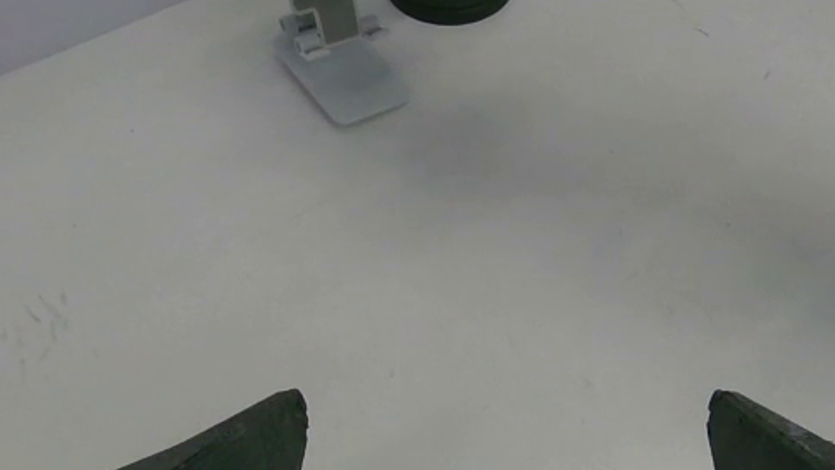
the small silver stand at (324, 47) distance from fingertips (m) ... 0.44
